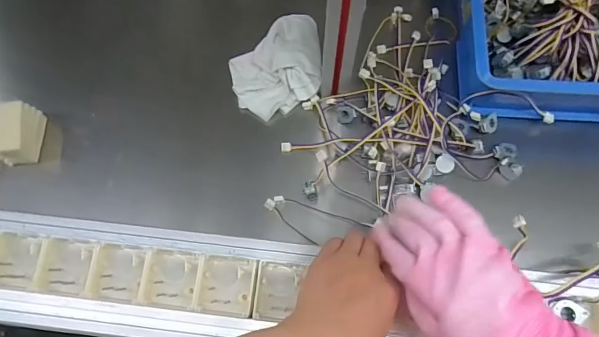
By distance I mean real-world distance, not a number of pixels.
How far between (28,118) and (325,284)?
48.0 centimetres

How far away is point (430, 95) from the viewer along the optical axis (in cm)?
54.2

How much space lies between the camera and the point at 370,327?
27.9 cm

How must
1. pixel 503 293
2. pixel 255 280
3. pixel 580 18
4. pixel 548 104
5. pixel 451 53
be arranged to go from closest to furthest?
pixel 503 293
pixel 255 280
pixel 580 18
pixel 548 104
pixel 451 53

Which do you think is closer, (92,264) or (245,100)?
(92,264)

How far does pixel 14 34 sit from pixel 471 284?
1.61m

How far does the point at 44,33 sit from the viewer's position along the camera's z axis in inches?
58.09

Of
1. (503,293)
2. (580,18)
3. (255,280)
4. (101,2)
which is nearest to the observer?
(503,293)

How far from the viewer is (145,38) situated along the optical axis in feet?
6.82

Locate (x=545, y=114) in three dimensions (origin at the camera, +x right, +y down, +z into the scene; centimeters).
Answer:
(34.6, -7.6, 54.8)

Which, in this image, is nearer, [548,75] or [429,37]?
[548,75]

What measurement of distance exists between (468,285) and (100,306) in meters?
0.32

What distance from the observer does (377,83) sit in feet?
1.82

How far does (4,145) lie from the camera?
0.51 meters

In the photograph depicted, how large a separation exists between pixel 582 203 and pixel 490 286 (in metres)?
0.49

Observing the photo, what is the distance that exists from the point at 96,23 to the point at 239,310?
1.81 meters

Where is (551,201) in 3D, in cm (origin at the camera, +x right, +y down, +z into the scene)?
(40.7, 5.3, 62.9)

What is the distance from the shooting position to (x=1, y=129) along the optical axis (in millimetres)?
512

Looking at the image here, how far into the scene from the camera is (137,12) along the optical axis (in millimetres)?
2008

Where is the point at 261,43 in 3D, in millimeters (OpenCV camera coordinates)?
(-58, -191, 597)

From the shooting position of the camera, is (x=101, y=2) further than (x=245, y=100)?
Yes

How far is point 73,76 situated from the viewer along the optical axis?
64.61 inches

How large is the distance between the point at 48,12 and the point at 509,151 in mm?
1650
